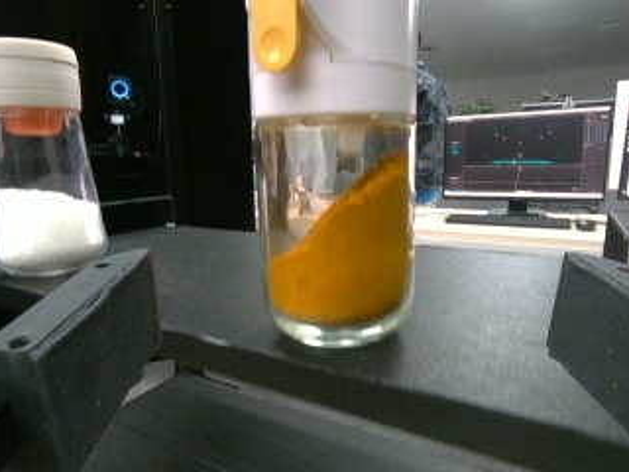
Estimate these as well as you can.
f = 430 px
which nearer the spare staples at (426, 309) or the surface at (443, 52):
not visible
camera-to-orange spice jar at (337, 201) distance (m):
0.14
